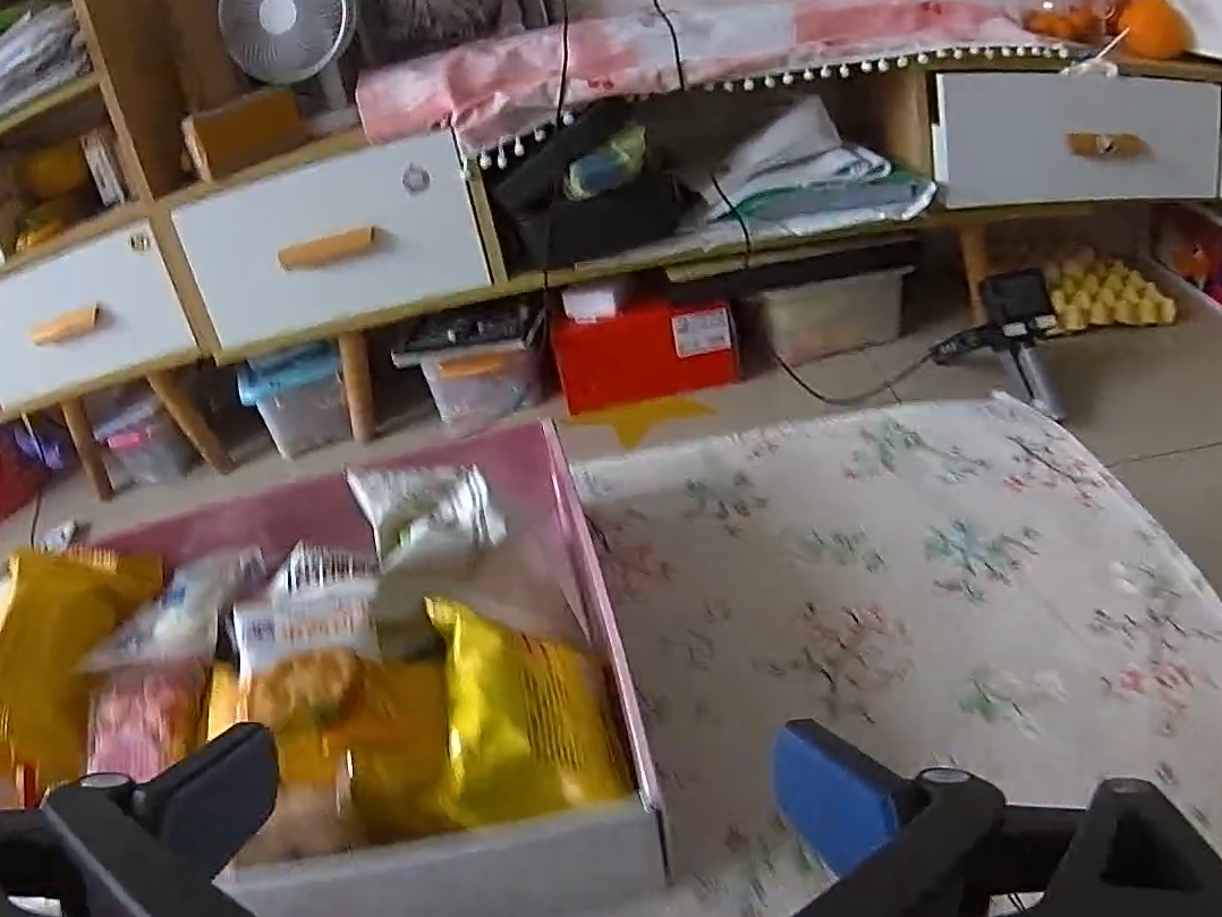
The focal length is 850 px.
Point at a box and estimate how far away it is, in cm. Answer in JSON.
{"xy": [660, 349], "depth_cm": 103.7}
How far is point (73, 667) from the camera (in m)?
0.27
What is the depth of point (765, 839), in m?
0.22
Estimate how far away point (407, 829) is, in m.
0.22
